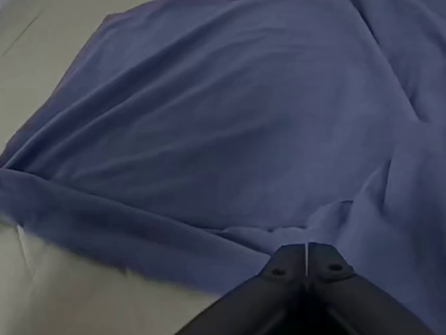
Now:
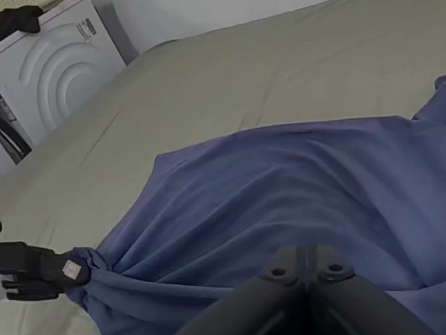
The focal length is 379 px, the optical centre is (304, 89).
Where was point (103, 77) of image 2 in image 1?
out of view
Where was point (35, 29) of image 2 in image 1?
out of view
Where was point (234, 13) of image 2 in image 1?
out of view
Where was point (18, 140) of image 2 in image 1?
out of view
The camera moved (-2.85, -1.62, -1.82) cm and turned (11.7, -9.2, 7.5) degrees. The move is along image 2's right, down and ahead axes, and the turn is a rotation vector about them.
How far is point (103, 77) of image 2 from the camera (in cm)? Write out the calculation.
Match in image 1: out of view, so can't triangulate
Estimated depth ≈ 138.2 cm
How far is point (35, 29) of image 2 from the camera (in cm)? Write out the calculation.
Match in image 1: out of view, so can't triangulate
Estimated depth ≈ 110.8 cm
